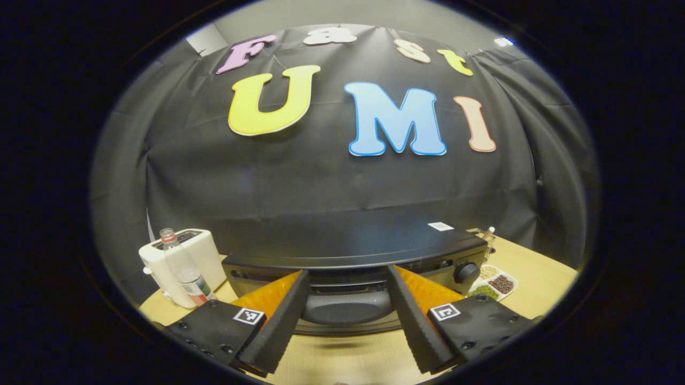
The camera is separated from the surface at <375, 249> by 196 mm.
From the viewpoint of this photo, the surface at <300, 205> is 511 mm away.
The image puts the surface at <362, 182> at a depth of 523 mm.
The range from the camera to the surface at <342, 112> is 501 mm.
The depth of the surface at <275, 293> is 98 mm.
